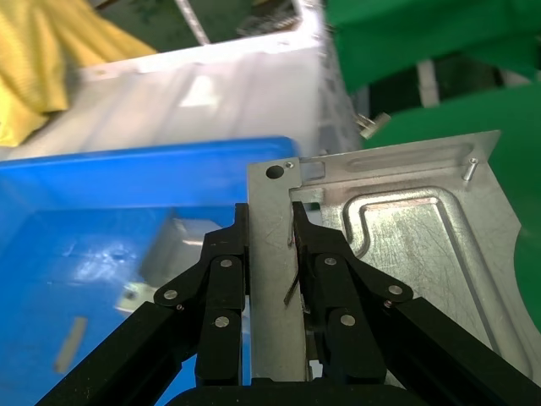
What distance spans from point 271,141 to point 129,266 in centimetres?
18.8

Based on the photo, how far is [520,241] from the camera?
506 millimetres

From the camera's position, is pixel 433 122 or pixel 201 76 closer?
pixel 201 76

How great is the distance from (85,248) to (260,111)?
25.6cm

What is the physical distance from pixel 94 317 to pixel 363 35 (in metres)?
1.118

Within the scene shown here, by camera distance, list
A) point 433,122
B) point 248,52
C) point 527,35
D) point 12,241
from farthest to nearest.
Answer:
point 527,35 > point 433,122 > point 248,52 > point 12,241

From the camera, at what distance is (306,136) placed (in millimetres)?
386

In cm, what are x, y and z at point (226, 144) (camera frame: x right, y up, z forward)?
(-3.8, 4.9, 30.7)

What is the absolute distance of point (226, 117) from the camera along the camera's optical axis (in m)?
0.467

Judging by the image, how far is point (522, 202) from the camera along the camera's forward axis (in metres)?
0.542

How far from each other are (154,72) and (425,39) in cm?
89.5

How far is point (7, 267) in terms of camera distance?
1.313 feet

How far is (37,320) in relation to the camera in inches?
13.30

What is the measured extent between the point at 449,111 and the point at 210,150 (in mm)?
574

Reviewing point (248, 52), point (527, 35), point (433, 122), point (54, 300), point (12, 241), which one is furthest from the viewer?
point (527, 35)

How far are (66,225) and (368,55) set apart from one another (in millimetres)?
1070

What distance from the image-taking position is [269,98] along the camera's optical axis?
0.457 metres

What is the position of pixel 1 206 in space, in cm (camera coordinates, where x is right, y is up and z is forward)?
(-32.8, -0.4, 42.2)

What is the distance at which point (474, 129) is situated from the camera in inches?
26.07

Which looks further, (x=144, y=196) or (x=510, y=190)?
(x=510, y=190)

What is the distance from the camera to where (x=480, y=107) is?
0.692m

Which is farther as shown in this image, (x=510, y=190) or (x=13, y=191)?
(x=510, y=190)

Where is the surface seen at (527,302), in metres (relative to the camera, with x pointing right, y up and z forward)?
(0.303, -0.118, 0.452)
